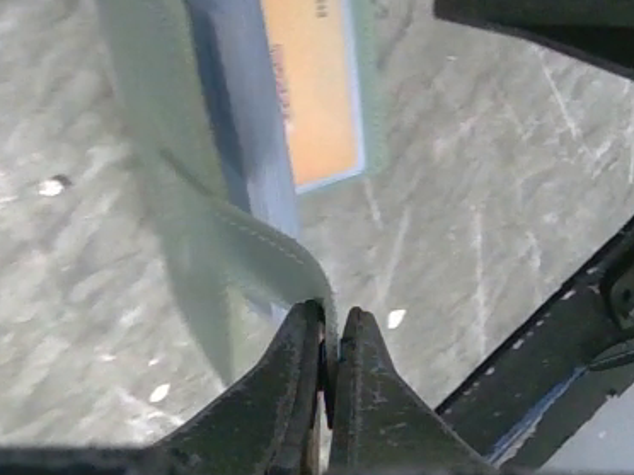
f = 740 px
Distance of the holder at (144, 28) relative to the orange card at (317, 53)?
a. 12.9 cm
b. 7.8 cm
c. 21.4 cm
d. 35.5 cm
b
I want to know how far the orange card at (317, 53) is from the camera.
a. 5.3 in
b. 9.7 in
b
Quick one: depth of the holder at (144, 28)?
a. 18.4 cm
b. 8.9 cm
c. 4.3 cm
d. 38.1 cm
a
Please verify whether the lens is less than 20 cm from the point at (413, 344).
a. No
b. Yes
a
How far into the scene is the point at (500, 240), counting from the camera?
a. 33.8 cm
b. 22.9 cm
a
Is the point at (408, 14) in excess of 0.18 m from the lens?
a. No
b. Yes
b
